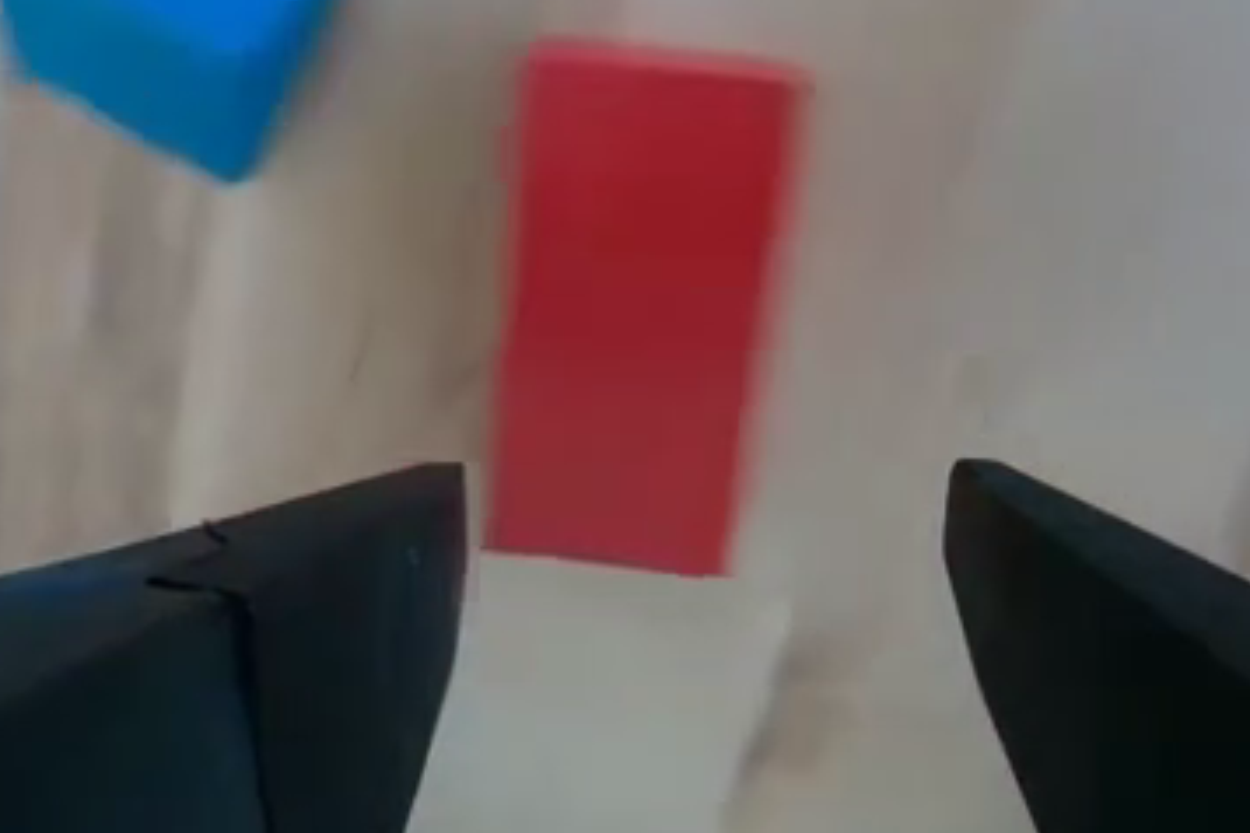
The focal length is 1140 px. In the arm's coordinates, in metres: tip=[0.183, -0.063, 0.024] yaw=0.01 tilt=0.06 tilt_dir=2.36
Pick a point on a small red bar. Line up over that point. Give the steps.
Small red bar: pixel (646, 309)
Going straight down, the gripper lands at: (700, 426)
Offset right in the image ≈ -0.006 m
Offset up in the image ≈ 0.014 m
Image right, in the arm's axes = (cos(yaw), sin(yaw)) = (cos(0.01), sin(0.01)) = (1.000, 0.010)
Image up, in the arm's axes = (-sin(yaw), cos(yaw)) = (-0.010, 1.000)
Move = offset right * image right + offset up * image up = -0.006 * (1.000, 0.010) + 0.014 * (-0.010, 1.000) = (-0.006, 0.014) m
Target = tip + move = (0.183, -0.063) + (-0.006, 0.014) = (0.177, -0.049) m
Distance to move = sqrt((-0.006)^2 + 0.014^2) = 0.015 m
Lined up before moving (within 0.02 m)? 0.015 < 0.02, so yes
